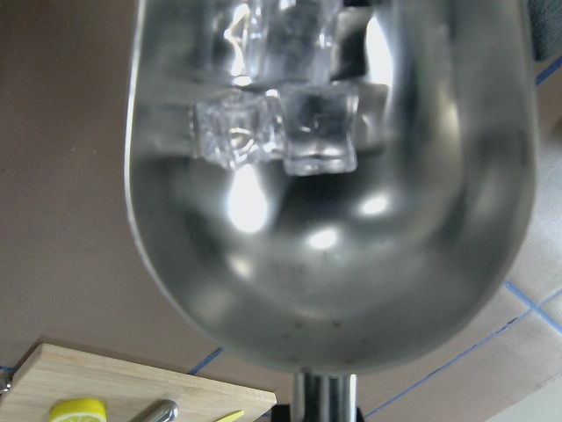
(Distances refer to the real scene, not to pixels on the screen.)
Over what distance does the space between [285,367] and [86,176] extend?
0.761ft

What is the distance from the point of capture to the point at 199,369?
1.657ft

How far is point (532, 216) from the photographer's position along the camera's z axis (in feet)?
1.552

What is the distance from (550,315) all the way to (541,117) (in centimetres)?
43.9

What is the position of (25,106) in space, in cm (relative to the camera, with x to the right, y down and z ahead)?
(-16.3, -6.5, 25.7)

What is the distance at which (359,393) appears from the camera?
669 millimetres

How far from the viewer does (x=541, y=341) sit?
73.3 centimetres

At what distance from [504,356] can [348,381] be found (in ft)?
2.457

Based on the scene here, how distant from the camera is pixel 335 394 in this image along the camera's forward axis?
4.57 inches

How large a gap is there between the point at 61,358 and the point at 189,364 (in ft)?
0.472

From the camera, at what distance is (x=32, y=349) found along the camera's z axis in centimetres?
40.4

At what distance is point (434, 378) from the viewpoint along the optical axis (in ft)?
2.342

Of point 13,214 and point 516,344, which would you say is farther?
point 516,344

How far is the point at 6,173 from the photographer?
0.282 meters

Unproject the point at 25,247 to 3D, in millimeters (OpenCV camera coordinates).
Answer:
(-206, 30, 325)

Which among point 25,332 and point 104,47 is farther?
point 25,332

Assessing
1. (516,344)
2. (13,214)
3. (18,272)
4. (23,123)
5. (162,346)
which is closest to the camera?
(23,123)

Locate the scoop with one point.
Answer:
[334, 265]
